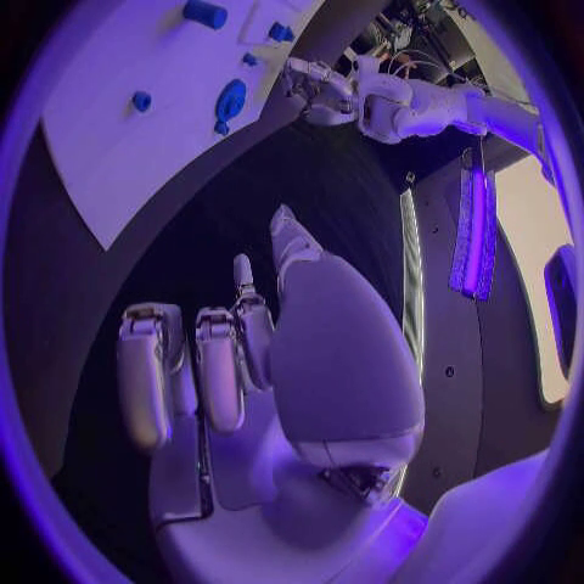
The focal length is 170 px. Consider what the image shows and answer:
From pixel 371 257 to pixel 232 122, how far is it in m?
1.456

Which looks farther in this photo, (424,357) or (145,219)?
(424,357)

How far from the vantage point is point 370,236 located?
56.81 inches

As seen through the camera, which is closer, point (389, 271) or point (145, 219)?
point (145, 219)

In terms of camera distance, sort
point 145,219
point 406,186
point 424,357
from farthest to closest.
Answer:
point 406,186 → point 424,357 → point 145,219

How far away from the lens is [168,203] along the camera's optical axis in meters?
0.238

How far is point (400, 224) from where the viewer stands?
7.118ft

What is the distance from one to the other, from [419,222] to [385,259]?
1.082 metres

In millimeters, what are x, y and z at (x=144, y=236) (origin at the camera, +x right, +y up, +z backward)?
(-250, 75, -212)

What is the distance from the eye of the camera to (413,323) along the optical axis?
61.51 inches

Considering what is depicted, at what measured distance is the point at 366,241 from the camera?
1.387m

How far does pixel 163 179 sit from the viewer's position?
0.181 meters

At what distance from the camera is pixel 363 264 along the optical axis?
4.272ft

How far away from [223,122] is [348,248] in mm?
1146

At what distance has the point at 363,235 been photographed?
1.359 meters

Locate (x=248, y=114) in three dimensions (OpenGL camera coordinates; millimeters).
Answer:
(-87, 309, -274)

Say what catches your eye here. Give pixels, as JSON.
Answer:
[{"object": "board", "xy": [134, 159]}]

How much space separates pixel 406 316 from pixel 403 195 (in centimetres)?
190.0
